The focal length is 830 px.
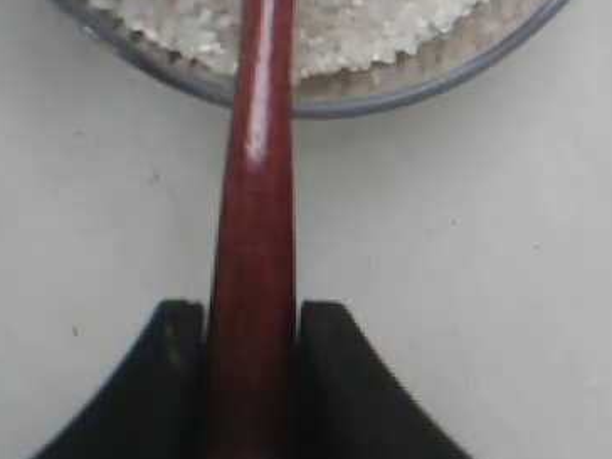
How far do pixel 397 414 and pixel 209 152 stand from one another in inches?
5.32

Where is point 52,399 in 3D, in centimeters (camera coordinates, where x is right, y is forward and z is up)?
(-6.7, 22.3, -4.5)

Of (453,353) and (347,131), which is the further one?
(453,353)

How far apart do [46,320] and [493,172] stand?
140 mm

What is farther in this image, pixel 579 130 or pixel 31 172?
pixel 579 130

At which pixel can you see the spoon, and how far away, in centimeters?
(258,106), 11.2 centimeters

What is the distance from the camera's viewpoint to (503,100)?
252 mm

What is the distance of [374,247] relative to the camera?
25.3 cm

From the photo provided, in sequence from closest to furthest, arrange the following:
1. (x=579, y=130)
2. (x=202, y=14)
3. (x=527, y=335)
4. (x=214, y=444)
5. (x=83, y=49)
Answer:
(x=214, y=444)
(x=202, y=14)
(x=83, y=49)
(x=579, y=130)
(x=527, y=335)

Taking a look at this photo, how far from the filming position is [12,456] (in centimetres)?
22.5

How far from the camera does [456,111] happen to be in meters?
0.246

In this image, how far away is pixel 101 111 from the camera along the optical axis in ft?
0.644

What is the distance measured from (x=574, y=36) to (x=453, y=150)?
0.052m

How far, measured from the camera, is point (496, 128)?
25.6 cm

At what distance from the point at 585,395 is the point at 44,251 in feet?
0.715

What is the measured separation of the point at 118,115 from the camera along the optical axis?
199mm

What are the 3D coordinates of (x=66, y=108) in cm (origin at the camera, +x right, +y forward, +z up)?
(-5.7, 19.2, 2.9)

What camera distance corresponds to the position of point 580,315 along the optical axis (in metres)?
0.309
